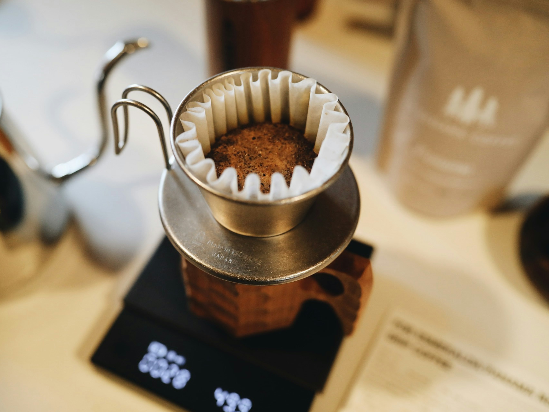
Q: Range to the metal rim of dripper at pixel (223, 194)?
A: 31 centimetres
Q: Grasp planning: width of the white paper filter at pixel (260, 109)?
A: 10 centimetres
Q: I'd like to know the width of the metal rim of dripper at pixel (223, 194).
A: 9 centimetres
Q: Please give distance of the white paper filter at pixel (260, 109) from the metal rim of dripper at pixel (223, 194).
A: 8 centimetres
